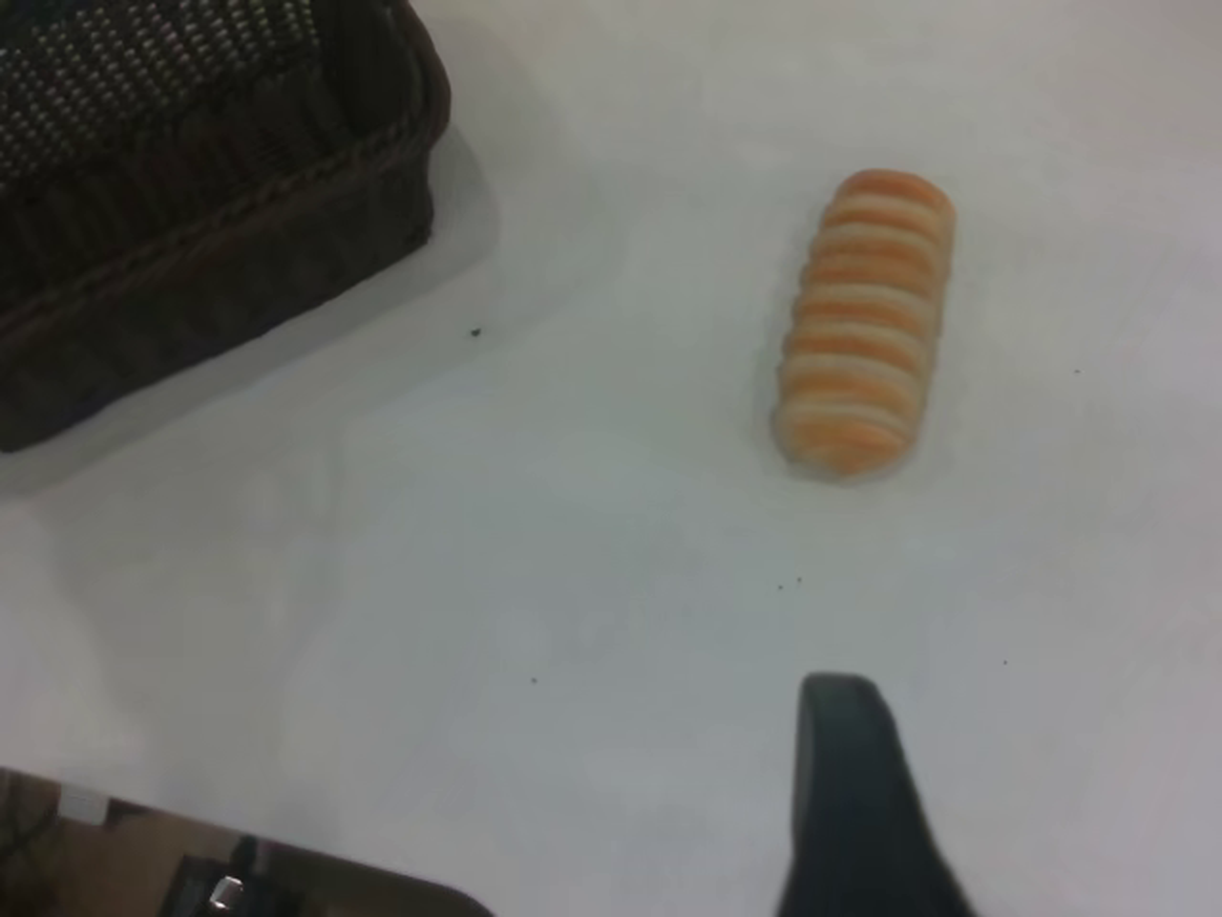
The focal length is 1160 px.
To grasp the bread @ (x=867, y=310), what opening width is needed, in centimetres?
6.1 cm
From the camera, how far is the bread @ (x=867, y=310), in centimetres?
49.2 cm
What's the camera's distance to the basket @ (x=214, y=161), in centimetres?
59.3 cm
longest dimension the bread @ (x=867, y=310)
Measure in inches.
5.5 in
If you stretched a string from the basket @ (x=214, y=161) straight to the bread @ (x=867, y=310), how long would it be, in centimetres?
33.6 cm
